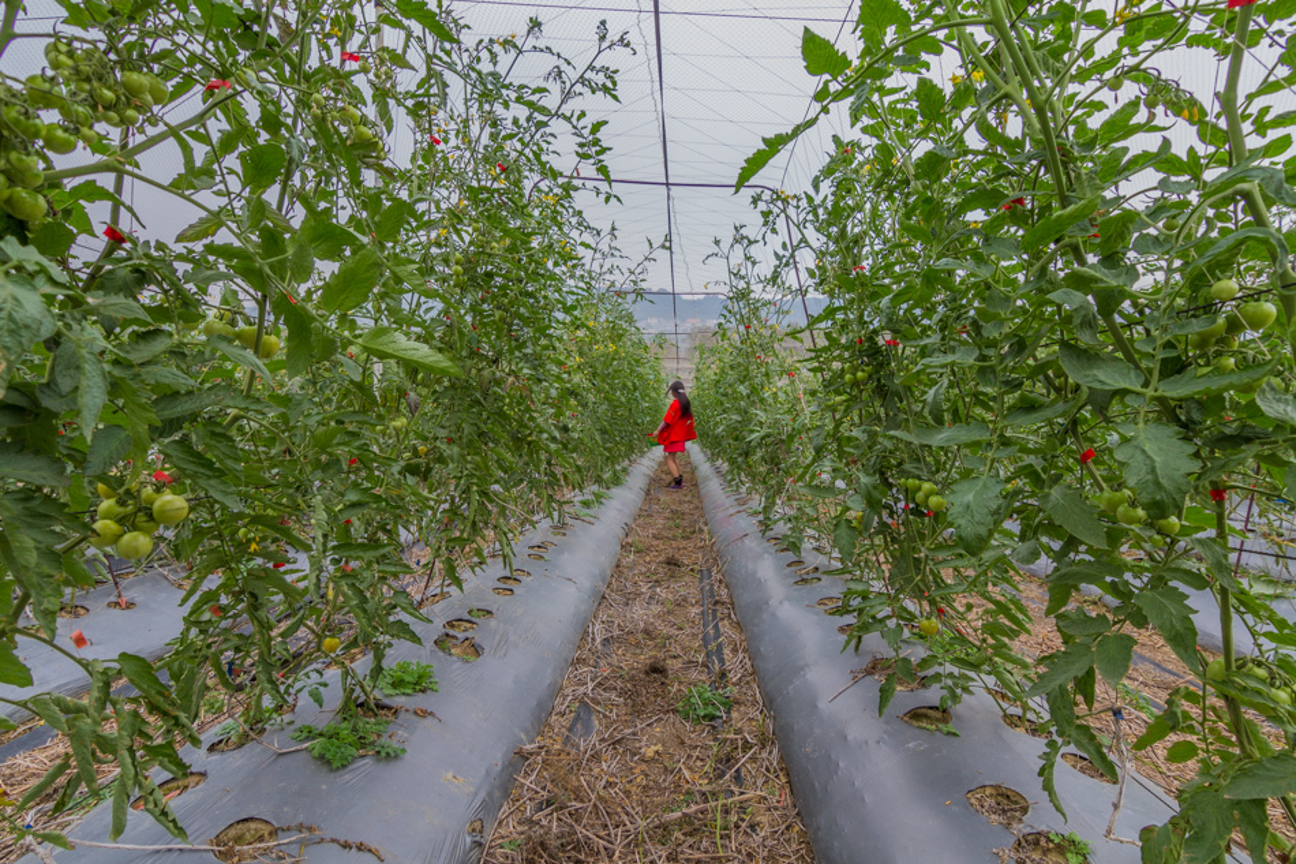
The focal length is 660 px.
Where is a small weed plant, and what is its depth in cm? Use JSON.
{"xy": [348, 740], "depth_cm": 188.0}
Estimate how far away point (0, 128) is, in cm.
90.5
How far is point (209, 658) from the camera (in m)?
1.521
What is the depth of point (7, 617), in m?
1.024
